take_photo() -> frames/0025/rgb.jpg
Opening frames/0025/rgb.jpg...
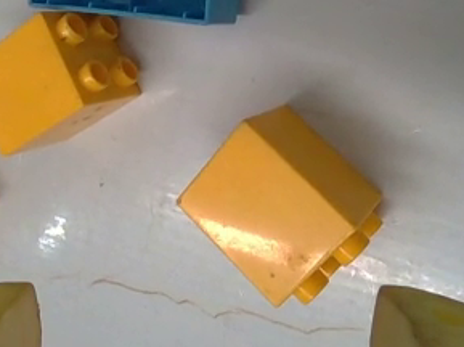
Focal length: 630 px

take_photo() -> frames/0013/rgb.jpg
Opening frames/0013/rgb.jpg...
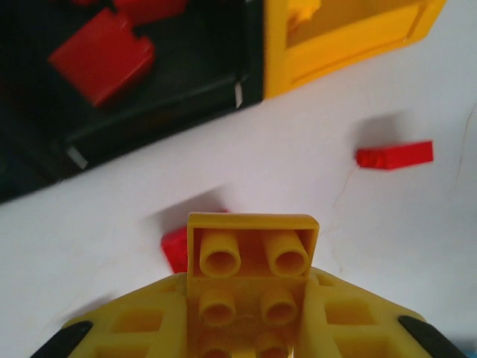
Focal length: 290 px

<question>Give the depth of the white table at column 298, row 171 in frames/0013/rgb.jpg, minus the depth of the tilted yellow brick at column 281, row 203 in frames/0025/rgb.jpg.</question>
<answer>57 mm</answer>
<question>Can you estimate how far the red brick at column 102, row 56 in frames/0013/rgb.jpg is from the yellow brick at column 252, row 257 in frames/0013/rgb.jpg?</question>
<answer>132 mm</answer>
